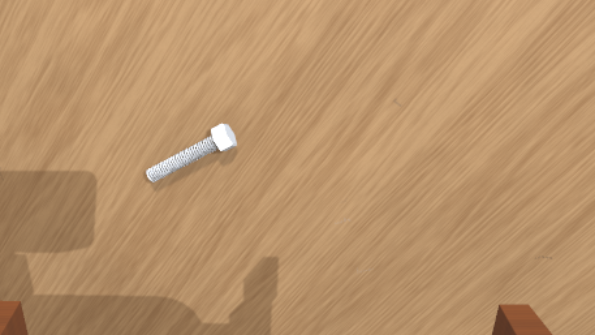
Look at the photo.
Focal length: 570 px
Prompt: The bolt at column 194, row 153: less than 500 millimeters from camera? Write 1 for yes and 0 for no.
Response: 1

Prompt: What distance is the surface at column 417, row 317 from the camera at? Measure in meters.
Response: About 0.267 meters

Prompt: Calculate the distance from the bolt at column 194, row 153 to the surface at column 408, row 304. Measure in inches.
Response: About 4.8 inches

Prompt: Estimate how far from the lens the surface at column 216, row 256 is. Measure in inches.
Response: About 9.8 inches

